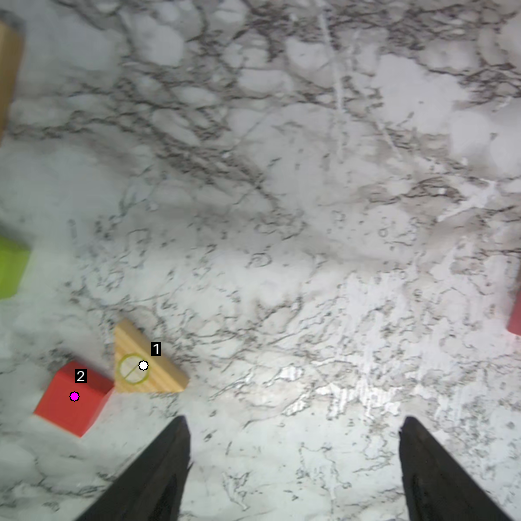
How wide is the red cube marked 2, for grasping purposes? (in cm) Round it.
Looks like 3 cm.

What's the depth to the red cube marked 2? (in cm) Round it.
17 cm from the camera.

